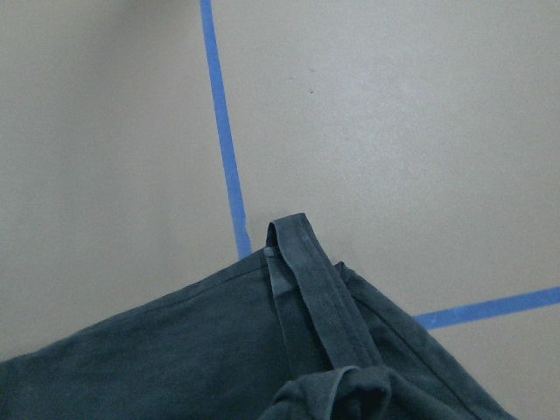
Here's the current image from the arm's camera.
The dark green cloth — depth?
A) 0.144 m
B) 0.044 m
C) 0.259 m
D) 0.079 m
C)
